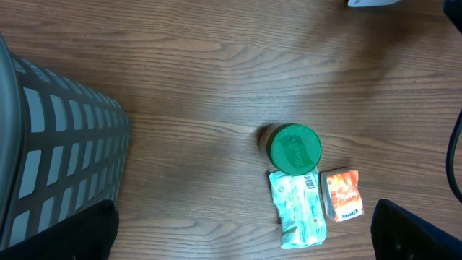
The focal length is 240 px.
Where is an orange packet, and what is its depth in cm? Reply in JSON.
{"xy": [339, 183], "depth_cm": 35.7}
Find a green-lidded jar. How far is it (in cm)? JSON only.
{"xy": [291, 147], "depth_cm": 29.4}
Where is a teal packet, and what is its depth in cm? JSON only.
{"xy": [294, 188], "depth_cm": 35.7}
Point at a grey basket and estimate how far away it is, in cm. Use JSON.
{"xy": [65, 132], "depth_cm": 15.6}
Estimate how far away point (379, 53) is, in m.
0.381
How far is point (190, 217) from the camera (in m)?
0.377
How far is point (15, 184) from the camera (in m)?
0.100
